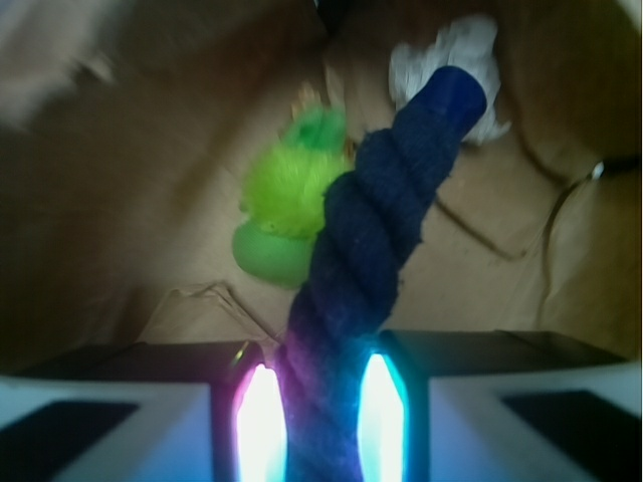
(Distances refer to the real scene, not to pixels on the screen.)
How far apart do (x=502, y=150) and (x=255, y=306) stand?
158 mm

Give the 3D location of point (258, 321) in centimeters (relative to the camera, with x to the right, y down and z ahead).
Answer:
(-2.3, 3.8, 16.5)

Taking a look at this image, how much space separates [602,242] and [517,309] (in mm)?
53

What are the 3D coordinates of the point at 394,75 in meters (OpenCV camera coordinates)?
(0.040, -0.076, 0.146)

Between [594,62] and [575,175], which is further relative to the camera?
[575,175]

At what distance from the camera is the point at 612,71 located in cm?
11.8

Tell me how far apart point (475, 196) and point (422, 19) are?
9.1cm

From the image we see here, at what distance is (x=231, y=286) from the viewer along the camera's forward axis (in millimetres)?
168

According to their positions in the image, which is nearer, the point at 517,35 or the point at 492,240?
the point at 517,35

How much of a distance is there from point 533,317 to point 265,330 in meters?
0.139

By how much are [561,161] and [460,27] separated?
0.091 m

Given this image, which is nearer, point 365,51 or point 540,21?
point 540,21

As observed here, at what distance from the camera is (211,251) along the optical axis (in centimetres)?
16.8

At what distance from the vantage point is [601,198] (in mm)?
156

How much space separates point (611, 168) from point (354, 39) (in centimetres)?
14.4

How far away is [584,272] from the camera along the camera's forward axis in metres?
0.159

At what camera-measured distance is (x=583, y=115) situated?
0.466ft

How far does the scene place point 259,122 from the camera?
173mm

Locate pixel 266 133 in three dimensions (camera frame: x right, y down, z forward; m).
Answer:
(-0.020, -0.059, 0.175)

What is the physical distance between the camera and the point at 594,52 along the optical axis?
4.62 inches

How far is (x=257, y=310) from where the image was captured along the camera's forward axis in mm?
166
